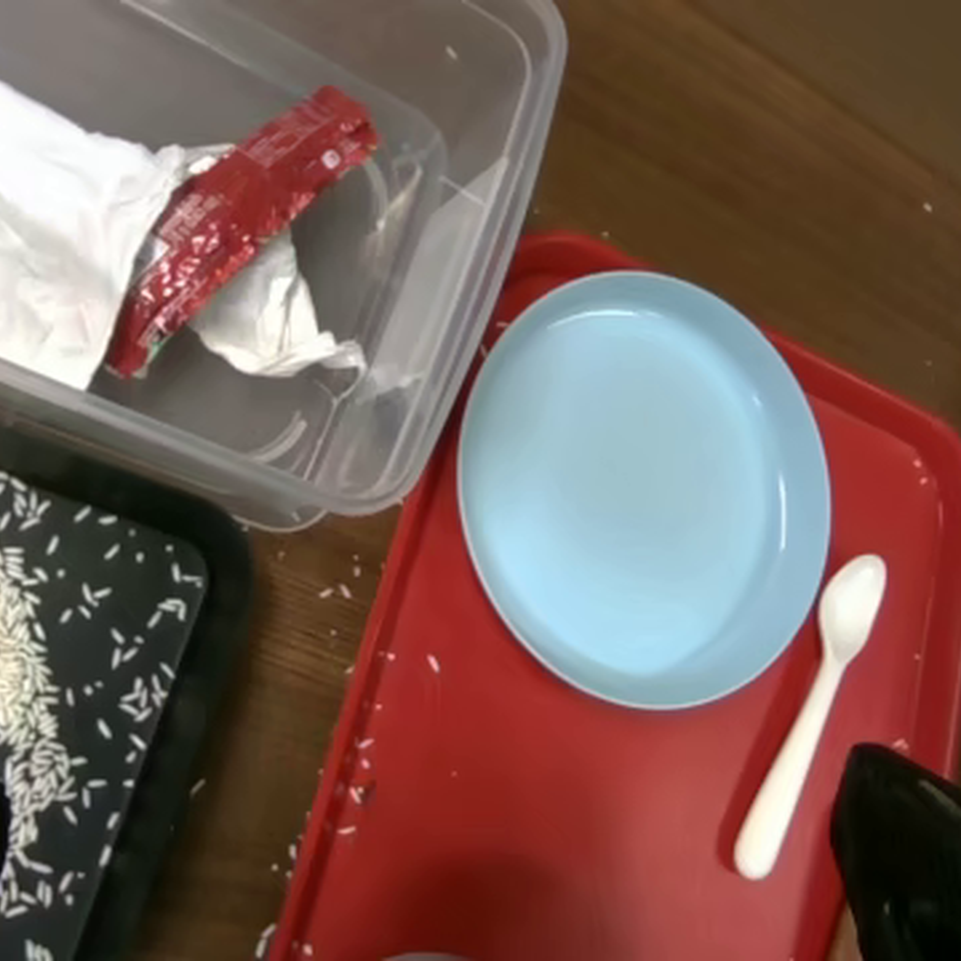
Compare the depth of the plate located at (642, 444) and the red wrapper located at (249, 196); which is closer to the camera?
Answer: The red wrapper.
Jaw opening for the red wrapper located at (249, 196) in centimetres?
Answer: 3 centimeters.
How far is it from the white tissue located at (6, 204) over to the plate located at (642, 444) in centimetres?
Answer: 27 centimeters.
